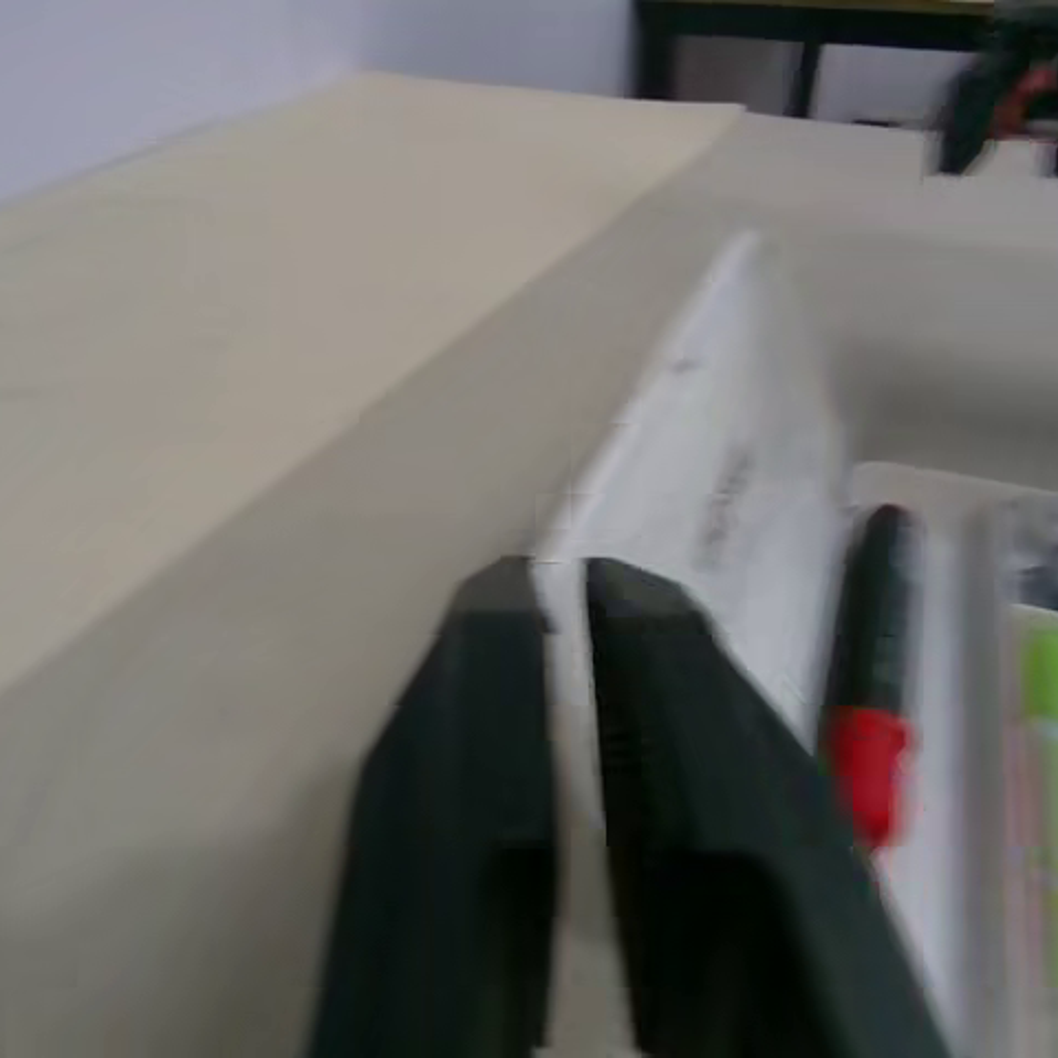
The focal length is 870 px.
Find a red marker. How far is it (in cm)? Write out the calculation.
Location: (869, 732)
Endpoints: (830, 674), (905, 677)
Size in pixels = √((905 − 830)² + (677 − 674)²) = 75 px
Physical size ≈ 1.8 cm
Distance from the camera = focal length × physical size / size in pixels = 870 × 1.8 / 75 = 20.9 cm
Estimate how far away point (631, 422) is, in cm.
13.8
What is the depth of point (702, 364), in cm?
17.4
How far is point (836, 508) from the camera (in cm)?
27.1
